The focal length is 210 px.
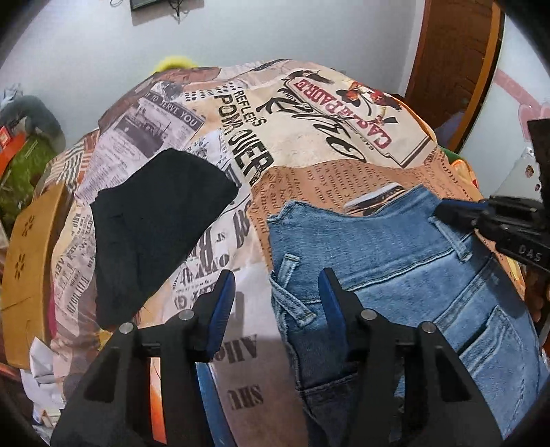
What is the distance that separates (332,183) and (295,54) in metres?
1.44

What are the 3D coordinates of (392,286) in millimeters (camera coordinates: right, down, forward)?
(71, 39, 111)

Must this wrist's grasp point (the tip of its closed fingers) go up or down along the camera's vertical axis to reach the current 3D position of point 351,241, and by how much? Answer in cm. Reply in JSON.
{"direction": "up", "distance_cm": 2.2}

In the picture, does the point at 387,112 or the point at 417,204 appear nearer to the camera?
the point at 417,204

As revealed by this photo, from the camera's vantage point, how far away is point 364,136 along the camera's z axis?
33.5cm

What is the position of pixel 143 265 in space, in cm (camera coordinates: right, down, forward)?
(-16.2, 5.3, 21.7)

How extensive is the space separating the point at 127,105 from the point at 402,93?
7.790 feet

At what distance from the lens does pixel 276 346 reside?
0.403 feet

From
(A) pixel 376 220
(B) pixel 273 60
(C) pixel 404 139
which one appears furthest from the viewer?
(B) pixel 273 60

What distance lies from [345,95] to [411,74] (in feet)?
6.41

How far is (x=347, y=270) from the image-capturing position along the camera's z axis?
0.396 feet

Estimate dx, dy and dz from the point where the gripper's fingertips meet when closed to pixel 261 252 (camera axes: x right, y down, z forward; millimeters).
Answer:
(-12, -10, 38)

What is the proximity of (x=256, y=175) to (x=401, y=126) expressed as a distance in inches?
12.64

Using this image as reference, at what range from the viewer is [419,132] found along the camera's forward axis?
33.6 centimetres

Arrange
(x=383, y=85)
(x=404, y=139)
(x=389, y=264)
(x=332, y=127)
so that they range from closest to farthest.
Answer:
(x=389, y=264)
(x=332, y=127)
(x=404, y=139)
(x=383, y=85)

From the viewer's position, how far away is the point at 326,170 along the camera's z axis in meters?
0.24

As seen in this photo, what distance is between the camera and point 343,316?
7.6cm

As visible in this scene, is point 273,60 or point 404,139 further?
point 273,60

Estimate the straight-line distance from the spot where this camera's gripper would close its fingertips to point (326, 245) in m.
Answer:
0.04

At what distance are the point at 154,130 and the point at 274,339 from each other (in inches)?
18.25

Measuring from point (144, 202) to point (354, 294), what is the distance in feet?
1.00

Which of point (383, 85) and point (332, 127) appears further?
point (383, 85)

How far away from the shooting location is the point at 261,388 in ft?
0.34

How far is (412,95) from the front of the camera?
1509 millimetres

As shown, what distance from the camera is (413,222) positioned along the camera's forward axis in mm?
145

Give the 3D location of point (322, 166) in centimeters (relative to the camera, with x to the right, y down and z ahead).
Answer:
(5.6, -6.6, 24.3)

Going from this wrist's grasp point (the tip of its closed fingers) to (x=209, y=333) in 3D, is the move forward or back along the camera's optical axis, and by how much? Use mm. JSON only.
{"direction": "back", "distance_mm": 62}
